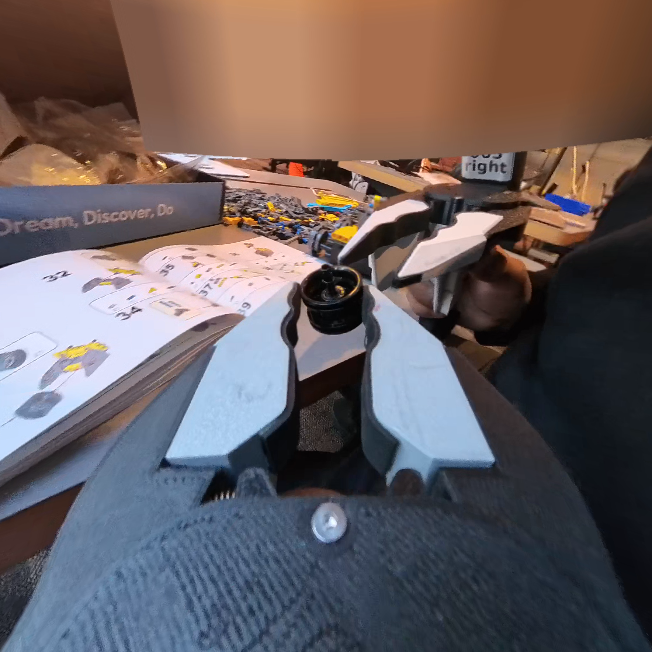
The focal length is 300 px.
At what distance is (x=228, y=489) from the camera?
0.067m

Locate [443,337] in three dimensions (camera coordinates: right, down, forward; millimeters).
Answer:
(111, 11, 279)

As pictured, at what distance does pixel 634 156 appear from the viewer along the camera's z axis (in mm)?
3963

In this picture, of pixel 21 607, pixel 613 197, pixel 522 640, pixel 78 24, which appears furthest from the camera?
pixel 21 607

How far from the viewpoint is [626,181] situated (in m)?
0.195

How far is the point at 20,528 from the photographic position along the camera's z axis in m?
0.113

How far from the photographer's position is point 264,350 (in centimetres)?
9.3

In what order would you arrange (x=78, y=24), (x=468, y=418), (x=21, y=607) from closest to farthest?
1. (x=468, y=418)
2. (x=78, y=24)
3. (x=21, y=607)

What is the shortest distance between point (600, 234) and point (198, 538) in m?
0.270

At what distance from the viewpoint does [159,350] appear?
15.2cm

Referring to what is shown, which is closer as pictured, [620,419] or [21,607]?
[620,419]

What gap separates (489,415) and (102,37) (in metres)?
0.413

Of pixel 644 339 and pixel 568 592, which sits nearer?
pixel 568 592

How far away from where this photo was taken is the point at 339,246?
35.5 centimetres

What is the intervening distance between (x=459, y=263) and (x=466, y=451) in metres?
0.125

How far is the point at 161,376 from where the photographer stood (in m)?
0.164

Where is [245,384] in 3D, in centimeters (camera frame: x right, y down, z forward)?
(-2.2, 1.6, 8.2)

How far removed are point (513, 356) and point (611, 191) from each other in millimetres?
5421

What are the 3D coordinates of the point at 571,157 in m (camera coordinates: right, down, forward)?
(3.559, -2.441, 4.136)

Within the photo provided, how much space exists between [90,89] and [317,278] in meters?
0.390

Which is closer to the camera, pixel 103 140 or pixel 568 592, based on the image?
pixel 568 592

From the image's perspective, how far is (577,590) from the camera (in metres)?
0.046

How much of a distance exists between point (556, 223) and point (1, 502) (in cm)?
96.2
